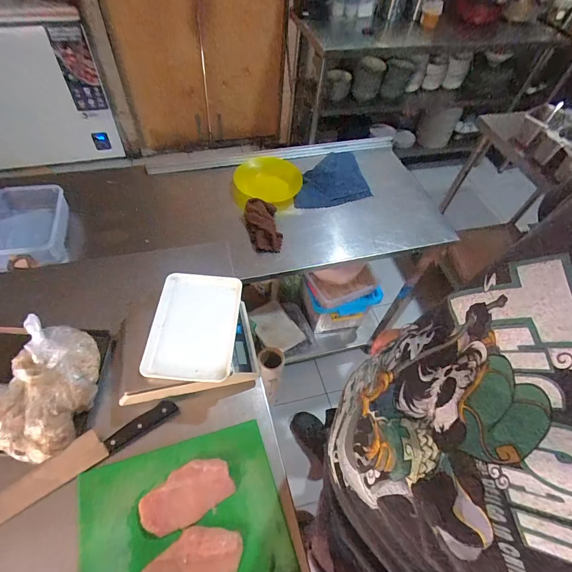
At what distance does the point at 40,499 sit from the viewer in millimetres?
485

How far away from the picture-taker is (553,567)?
0.540 ft

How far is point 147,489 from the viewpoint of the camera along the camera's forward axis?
498mm

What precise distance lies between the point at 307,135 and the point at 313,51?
413 mm

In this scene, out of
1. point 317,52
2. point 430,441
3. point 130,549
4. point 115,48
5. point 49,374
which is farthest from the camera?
point 115,48

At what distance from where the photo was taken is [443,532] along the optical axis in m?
0.223

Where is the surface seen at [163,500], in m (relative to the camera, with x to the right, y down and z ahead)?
(-0.187, 0.329, 0.483)

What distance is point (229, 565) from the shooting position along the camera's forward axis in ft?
1.479

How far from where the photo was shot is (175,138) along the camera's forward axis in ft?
6.910

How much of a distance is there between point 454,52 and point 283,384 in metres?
1.984

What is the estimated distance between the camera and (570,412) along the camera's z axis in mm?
193

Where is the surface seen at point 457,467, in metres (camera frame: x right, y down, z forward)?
(0.121, 0.130, 0.236)

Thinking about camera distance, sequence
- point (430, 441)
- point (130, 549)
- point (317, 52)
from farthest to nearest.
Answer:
1. point (317, 52)
2. point (130, 549)
3. point (430, 441)

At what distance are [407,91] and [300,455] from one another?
197.1 cm

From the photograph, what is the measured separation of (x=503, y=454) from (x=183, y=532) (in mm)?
466

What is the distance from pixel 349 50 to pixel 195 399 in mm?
1653

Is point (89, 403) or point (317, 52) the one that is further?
point (317, 52)

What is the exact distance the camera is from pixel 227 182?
1.133 metres

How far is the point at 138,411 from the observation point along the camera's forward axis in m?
0.612

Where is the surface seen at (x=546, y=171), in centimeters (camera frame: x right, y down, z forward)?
(85.7, -37.5, 118.2)

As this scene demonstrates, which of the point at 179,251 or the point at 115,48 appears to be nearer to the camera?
the point at 179,251

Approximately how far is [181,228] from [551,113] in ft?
4.560
